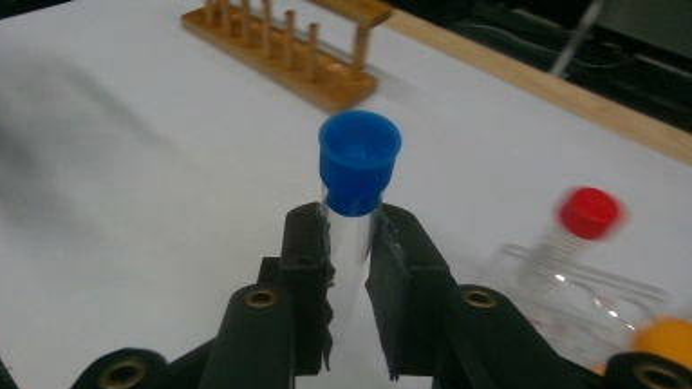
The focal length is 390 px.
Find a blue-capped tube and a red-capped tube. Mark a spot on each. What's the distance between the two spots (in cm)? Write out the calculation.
Blue-capped tube: pixel (358, 176), depth: about 7.1 cm
Red-capped tube: pixel (580, 227), depth: about 15.2 cm
Offset across the image: about 9.8 cm
Depth offset = 15.2 - 7.1 = 8.1 cm
Straight-line distance = sqrt(offset across the image^2 + depth offset^2) = sqrt(9.8^2 + 8.1^2) = 12.7 cm
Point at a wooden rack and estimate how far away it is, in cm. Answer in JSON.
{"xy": [288, 49], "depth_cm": 37.9}
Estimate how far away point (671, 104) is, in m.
1.533
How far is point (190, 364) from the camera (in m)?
0.066
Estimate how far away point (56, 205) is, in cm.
29.4
